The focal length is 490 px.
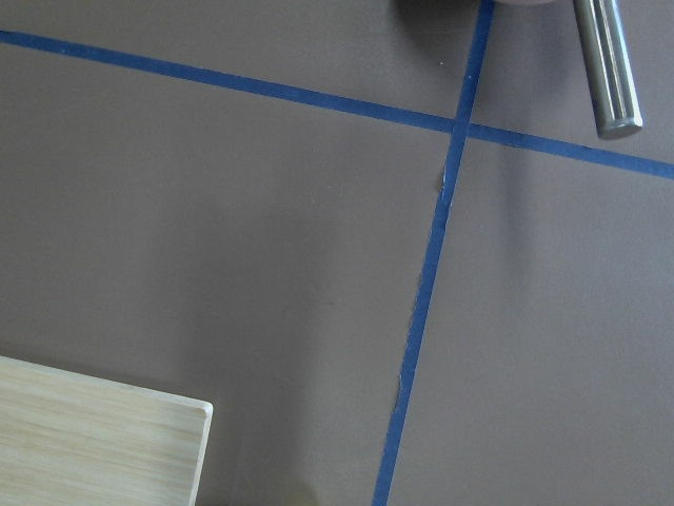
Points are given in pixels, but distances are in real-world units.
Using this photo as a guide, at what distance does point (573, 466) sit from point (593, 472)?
0.014 m

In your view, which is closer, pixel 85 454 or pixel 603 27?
pixel 603 27

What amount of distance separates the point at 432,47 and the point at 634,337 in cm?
24.6

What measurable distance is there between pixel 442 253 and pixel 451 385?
0.092 m

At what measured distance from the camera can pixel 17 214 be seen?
0.348 m

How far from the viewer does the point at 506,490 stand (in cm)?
33.6

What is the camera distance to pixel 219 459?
1.119 feet

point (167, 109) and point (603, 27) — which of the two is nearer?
point (603, 27)

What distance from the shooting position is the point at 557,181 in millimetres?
339

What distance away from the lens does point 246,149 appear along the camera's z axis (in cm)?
34.5

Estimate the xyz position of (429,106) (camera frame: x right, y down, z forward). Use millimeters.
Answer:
(64, -101, 342)

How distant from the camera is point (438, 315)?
1.113ft

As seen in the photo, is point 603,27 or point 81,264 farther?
point 81,264

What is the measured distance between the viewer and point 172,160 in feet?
1.136

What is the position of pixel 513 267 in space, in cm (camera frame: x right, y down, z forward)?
(12.2, 1.1, 33.9)

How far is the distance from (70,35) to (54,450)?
29.3cm

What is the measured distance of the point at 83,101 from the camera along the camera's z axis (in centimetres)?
34.9

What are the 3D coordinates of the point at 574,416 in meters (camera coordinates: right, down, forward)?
(0.163, 0.114, 0.336)

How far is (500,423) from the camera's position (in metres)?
0.337

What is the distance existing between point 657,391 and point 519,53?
25.4 centimetres

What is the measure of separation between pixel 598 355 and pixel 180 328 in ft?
0.958
